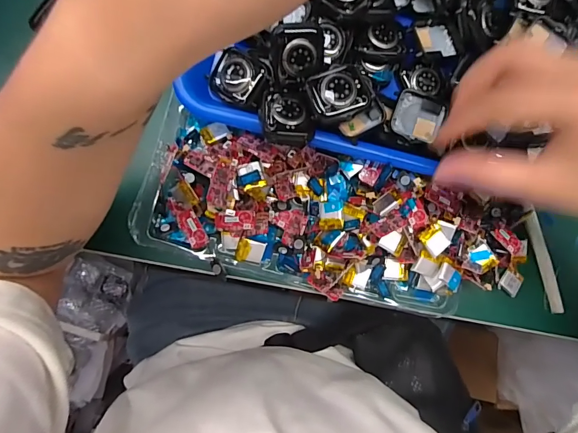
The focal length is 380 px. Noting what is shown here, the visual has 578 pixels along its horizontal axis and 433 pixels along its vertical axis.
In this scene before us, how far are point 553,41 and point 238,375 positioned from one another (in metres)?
0.36

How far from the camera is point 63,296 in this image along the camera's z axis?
80.0cm

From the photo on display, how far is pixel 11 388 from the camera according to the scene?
0.19m

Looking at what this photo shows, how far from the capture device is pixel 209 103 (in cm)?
28.0

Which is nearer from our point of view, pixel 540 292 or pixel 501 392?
pixel 540 292

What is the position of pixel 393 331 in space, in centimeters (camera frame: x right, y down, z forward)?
(11.6, 12.7, 41.4)

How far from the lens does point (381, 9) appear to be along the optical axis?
0.926ft

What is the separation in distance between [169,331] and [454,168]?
0.40m

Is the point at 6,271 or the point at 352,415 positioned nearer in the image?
the point at 6,271

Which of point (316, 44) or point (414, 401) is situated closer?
point (316, 44)

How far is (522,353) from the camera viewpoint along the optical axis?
0.70 metres

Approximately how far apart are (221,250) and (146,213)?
0.199 ft

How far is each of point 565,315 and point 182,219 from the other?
33.5 centimetres

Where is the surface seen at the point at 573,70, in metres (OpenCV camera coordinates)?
(0.138, -0.071, 0.174)

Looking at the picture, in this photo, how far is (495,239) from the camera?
28.9 centimetres

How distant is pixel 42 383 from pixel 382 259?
22.8 cm

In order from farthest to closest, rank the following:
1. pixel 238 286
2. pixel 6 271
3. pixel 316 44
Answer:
pixel 238 286 > pixel 316 44 > pixel 6 271

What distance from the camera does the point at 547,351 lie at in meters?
0.66

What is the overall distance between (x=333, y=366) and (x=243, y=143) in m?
0.23

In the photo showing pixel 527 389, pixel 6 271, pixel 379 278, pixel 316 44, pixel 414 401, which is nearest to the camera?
pixel 6 271

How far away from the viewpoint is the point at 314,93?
0.862 ft

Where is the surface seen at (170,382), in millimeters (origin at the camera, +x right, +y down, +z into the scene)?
(-95, 135, 323)

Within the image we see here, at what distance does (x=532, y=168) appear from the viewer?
7.70 inches
